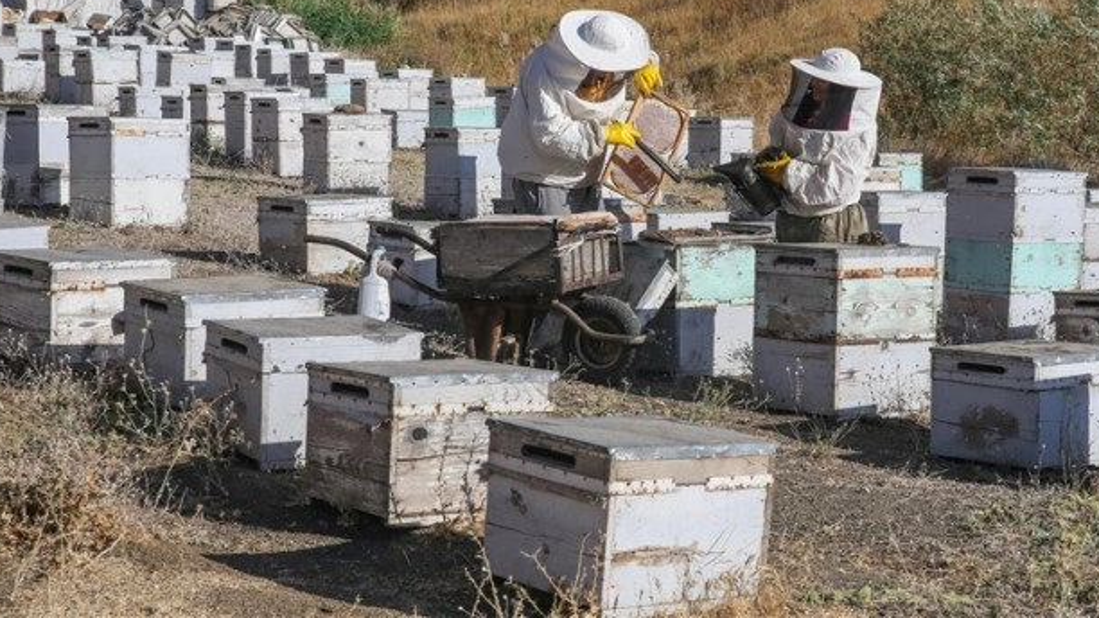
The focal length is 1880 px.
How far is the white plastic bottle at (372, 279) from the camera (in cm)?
910.9
